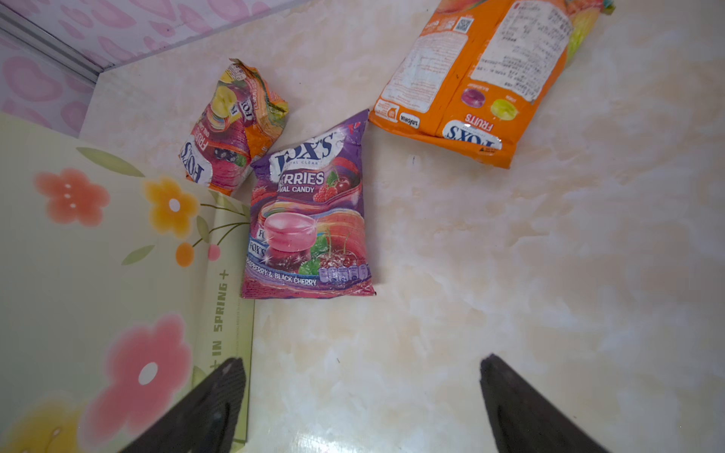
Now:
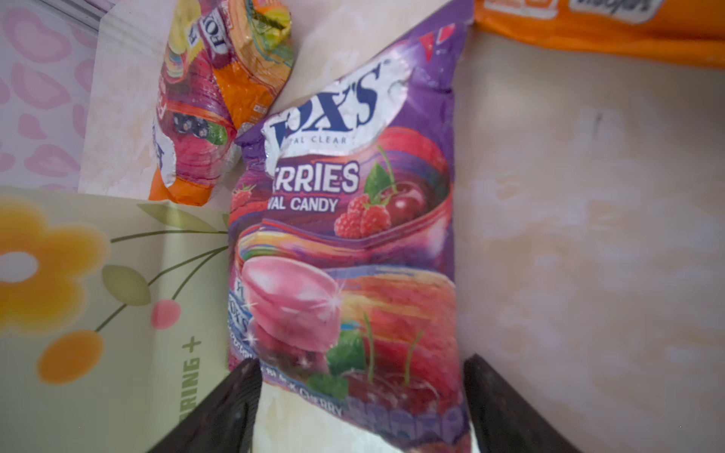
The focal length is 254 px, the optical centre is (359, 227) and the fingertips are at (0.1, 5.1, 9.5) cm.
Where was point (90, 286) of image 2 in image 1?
[193, 223]
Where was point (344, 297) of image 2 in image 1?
[318, 224]
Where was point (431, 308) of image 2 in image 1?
[353, 223]
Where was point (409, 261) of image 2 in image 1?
[344, 205]
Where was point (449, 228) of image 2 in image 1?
[360, 195]
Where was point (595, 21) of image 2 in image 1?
[406, 126]
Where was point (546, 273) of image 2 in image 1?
[400, 215]
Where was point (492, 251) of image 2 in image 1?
[382, 210]
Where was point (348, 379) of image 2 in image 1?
[320, 259]
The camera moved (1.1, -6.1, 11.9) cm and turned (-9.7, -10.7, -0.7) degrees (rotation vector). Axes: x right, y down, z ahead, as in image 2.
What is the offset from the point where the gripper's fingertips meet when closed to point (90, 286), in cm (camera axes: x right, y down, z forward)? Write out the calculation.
In image 1: (193, 223)
Lens distortion: small
Without the rotation = (193, 223) rotated by (9.7, 10.7, 0.7) degrees = (252, 180)
Parallax in x = 252 - 90 = 162 px
Pixels from centre = 252 - 359 = -107 px
Depth = (focal length * move right - pixels from centre * move ahead) / parallax = (254 * 1.1 - (-107) * 11.9) / 162 = (279.4 - (-1273.3)) / 162 = 1552.7 / 162 = 9.6 cm
Right of the camera = (x - centre x) * depth / focal length = (90 - 359) * 9.6 / 254 = -10.2 cm
Down from the camera = (y - centre y) * depth / focal length = (286 - 227) * 9.6 / 254 = 2.2 cm
Offset = (right, down, depth) - fingertips = (-10.2, 2.2, 9.6) - (0.1, 5.1, 9.5) = (-10.3, -2.9, 0.1) cm
Between the fingers? no
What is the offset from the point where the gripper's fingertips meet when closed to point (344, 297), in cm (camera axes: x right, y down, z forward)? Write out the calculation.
In image 1: (318, 224)
Lens distortion: small
Without the rotation = (318, 224) rotated by (9.7, 10.7, 0.7) degrees = (366, 180)
Parallax in y = 180 - 297 = -117 px
Pixels from centre = 180 - 227 = -47 px
Depth = (focal length * move down - pixels from centre * move ahead) / parallax = (254 * (-6.1) - (-47) * 11.9) / (-117) = (-1549.4 - (-559.3)) / (-117) = -990.1 / (-117) = 8.5 cm
Right of the camera = (x - centre x) * depth / focal length = (344 - 359) * 8.5 / 254 = -0.5 cm
Down from the camera = (y - centre y) * depth / focal length = (297 - 227) * 8.5 / 254 = 2.3 cm
Offset = (right, down, depth) - fingertips = (-0.5, 2.3, 8.5) - (0.1, 5.1, 9.5) = (-0.6, -2.8, -1.0) cm
Between the fingers? no
